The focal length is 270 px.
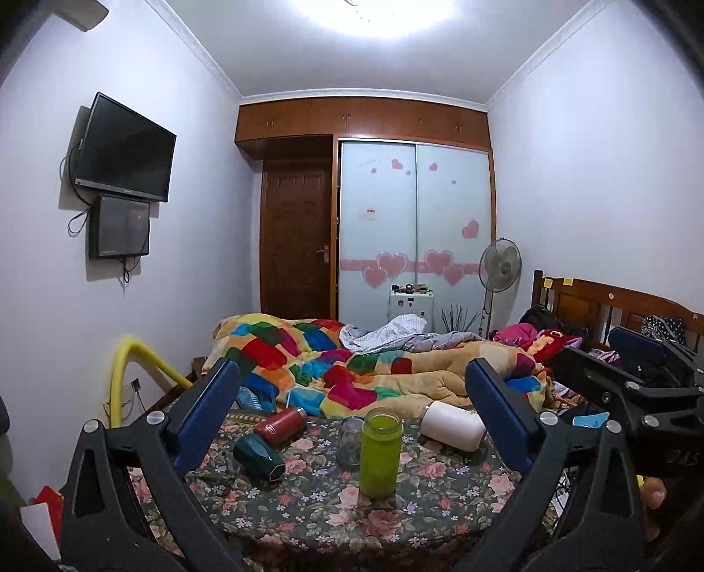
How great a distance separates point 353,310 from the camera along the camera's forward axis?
2.492 metres

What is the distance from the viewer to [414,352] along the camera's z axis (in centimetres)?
108.5

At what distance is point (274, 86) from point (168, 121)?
125.2 centimetres

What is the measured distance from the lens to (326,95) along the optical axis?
85.13 inches

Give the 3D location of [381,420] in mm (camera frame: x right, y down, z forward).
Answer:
(42, 198, 355)

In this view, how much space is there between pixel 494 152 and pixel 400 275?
5.229ft

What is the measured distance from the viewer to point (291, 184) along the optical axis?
9.658ft

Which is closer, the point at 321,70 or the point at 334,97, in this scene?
the point at 321,70

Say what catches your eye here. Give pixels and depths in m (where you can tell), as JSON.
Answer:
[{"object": "wooden headboard", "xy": [616, 308]}, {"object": "dark teal cup", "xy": [258, 456], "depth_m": 0.393}, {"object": "clear glass jar", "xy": [351, 442]}, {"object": "yellow padded rail", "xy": [117, 374]}, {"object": "white cup", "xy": [453, 425], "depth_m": 0.464}, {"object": "green bottle", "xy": [381, 453], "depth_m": 0.334}]

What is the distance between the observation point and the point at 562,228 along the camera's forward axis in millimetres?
1360

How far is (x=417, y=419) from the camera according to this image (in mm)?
587

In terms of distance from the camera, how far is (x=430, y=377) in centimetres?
89.4

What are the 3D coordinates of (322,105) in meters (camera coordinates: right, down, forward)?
(-0.296, -1.727, 2.203)

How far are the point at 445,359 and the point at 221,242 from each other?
2.137 m

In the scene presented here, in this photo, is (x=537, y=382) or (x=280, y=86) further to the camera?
(x=280, y=86)

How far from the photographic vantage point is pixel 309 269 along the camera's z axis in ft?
9.993

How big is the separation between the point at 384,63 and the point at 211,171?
1.708 meters
